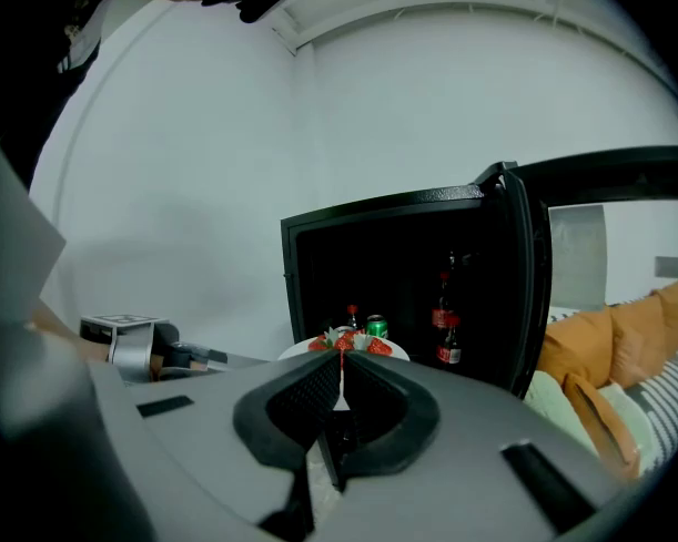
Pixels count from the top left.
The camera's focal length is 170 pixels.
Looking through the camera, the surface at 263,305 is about 0.631 metres away.
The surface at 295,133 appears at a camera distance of 0.799 metres.
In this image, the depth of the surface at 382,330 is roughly 0.414 metres.
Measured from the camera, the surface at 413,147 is 0.567 metres away.
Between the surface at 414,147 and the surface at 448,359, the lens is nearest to the surface at 448,359.
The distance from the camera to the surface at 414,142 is 0.560 metres.
